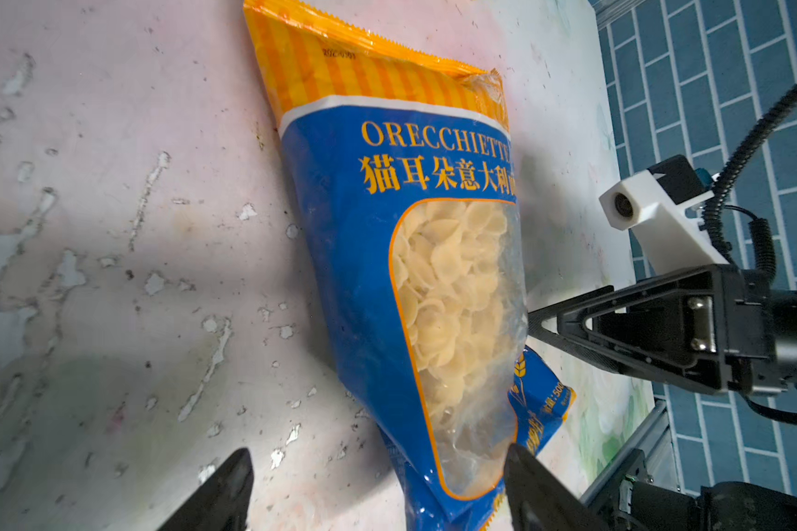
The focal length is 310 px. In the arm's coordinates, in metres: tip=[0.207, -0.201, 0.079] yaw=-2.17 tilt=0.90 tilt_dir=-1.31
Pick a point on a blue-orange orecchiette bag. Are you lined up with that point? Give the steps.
Blue-orange orecchiette bag: at (377, 263)
Where the gripper would land if lowered straight down: (278, 415)
Gap right in the image ≈ 0.018 m
Gap up in the image ≈ 0.062 m
Image right, in the arm's axes = (cos(yaw), sin(yaw)) = (cos(-2.17), sin(-2.17)) = (-0.564, -0.826)
Image up, in the arm's axes = (-sin(yaw), cos(yaw)) = (0.826, -0.564)
Move = gap right × image right + gap up × image up = 0.018 × (-0.564, -0.826) + 0.062 × (0.826, -0.564) = (0.041, -0.050) m
Target = tip + move = (0.207, -0.201) + (0.041, -0.050) = (0.248, -0.251) m
Length of the move = √(0.041² + (-0.050)²) = 0.065 m
Lined up (within 0.02 m)? 0.065 ≥ 0.02, so no
